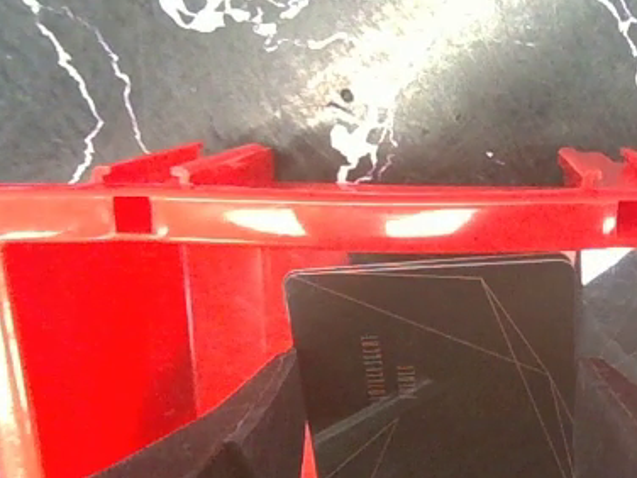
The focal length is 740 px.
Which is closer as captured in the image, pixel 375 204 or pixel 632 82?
pixel 375 204

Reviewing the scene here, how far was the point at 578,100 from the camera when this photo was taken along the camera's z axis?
19.0 centimetres

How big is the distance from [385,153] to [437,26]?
0.036m

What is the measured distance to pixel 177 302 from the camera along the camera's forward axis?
21.8 centimetres

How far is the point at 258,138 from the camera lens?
211mm

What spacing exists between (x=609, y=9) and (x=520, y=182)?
0.050 metres

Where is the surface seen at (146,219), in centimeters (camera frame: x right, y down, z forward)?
(-2.9, -0.3, 13.8)

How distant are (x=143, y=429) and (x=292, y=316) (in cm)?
7.7

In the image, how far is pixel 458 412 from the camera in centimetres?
14.3

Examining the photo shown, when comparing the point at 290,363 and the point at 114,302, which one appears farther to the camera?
the point at 114,302

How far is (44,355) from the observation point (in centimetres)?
15.6

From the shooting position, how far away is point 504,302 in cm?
13.4

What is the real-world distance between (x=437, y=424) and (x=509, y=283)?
3.4cm

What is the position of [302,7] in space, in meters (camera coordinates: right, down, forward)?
(-0.003, -0.061, 0.201)

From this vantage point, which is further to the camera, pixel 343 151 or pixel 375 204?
pixel 343 151

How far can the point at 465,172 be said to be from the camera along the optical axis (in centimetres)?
20.0

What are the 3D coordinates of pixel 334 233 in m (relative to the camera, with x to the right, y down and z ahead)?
(0.003, -0.001, 0.130)

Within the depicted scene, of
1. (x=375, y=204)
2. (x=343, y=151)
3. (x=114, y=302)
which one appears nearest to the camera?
(x=375, y=204)

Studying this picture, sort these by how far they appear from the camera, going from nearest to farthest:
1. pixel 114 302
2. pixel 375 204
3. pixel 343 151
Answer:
pixel 375 204, pixel 114 302, pixel 343 151

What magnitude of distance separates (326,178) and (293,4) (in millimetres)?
47

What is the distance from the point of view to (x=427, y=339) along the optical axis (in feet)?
0.457

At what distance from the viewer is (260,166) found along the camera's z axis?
0.657 feet
